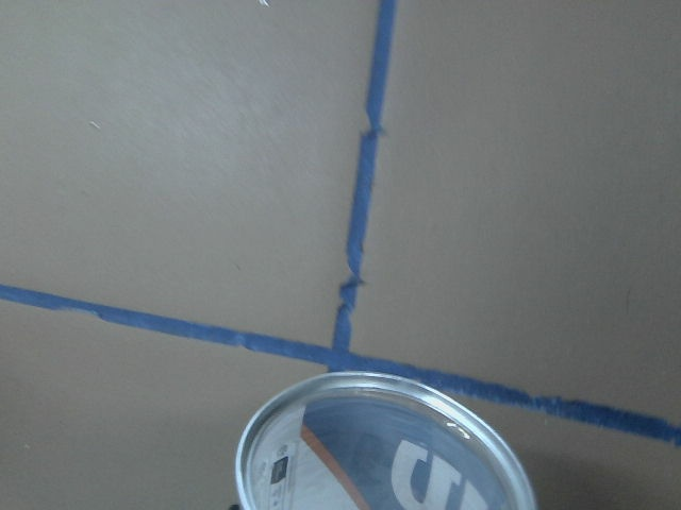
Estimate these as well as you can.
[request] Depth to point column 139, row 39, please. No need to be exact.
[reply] 0.32 metres
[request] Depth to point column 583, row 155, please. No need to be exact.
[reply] 0.25 metres
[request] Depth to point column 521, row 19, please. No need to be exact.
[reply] 0.26 metres
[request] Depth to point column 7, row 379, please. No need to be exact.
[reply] 0.33 metres
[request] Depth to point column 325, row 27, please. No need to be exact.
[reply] 0.29 metres
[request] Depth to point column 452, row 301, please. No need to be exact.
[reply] 0.26 metres
